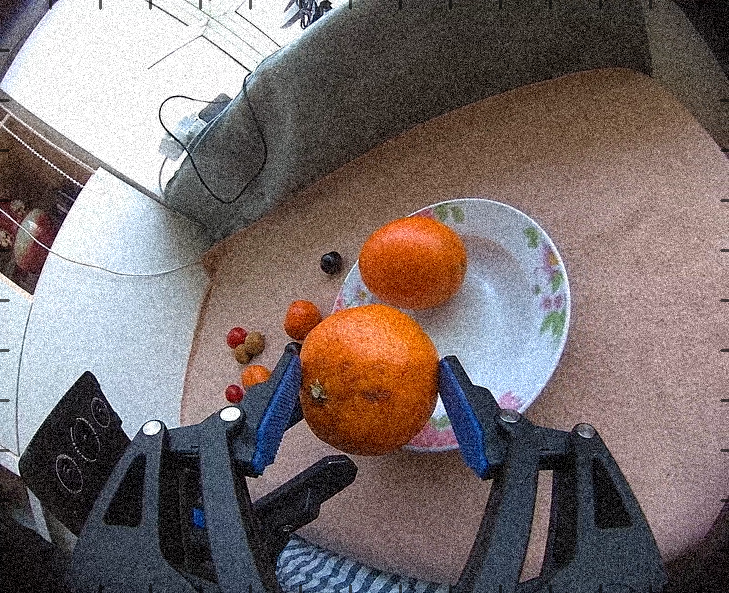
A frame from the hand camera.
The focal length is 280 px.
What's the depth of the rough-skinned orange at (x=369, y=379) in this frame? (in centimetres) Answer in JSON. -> {"answer_cm": 10.3}
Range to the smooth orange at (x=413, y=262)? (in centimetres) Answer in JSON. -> {"answer_cm": 17.0}
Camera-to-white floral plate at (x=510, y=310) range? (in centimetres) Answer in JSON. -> {"answer_cm": 16.6}
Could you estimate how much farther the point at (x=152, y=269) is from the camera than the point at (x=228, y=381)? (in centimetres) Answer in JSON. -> {"answer_cm": 9.0}
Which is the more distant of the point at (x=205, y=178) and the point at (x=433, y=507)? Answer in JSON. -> {"answer": "point at (x=205, y=178)"}
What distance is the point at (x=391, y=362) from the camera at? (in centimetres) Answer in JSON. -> {"answer_cm": 10.5}
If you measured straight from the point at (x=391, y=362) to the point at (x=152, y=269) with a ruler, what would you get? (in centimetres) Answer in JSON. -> {"answer_cm": 57.3}
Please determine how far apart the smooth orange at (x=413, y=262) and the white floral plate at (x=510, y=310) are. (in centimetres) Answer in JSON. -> {"answer_cm": 7.2}
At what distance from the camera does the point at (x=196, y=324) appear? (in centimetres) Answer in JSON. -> {"answer_cm": 52.3}
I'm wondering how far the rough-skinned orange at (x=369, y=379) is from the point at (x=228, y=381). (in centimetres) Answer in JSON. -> {"answer_cm": 34.9}
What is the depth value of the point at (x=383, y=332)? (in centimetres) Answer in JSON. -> {"answer_cm": 11.3}
